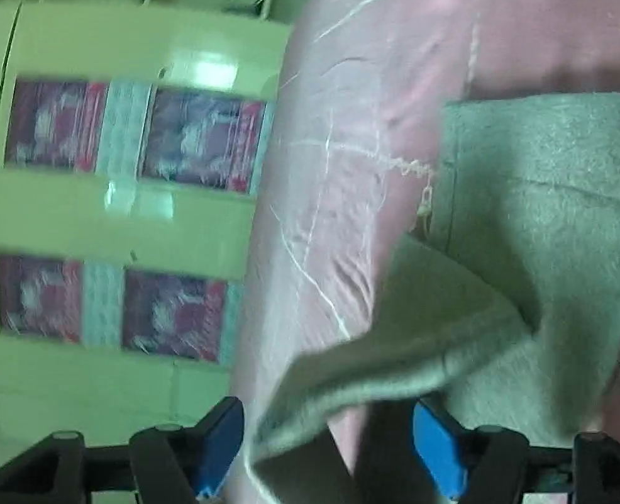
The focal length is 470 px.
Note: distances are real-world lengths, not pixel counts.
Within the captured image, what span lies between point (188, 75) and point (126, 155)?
0.405 meters

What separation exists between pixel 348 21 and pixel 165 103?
1556 millimetres

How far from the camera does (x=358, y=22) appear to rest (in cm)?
36.2

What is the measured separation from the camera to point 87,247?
1826 millimetres

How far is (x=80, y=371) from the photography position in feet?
6.290

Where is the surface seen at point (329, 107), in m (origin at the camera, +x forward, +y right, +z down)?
(0.431, 0.018, -0.137)

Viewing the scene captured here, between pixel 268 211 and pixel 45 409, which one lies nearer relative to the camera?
pixel 268 211

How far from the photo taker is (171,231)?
1.877 meters

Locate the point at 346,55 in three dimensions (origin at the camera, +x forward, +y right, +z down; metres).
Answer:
(0.388, 0.031, -0.174)

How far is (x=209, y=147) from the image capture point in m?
1.836

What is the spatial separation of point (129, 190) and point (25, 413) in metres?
1.214

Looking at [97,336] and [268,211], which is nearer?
[268,211]

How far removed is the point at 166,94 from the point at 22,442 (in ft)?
5.921

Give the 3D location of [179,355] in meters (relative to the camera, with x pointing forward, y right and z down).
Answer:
(1.985, -0.580, 0.448)

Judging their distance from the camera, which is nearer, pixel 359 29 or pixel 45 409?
pixel 359 29

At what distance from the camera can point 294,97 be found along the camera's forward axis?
731mm

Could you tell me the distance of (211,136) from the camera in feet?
6.000

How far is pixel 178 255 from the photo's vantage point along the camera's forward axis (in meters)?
1.901

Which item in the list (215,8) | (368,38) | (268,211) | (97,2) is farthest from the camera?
(215,8)

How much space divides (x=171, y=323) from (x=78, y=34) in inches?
51.79

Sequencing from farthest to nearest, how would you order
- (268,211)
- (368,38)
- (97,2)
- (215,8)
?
(215,8), (97,2), (268,211), (368,38)

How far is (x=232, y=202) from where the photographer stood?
189.5 centimetres

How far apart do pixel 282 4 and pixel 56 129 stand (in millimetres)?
1109
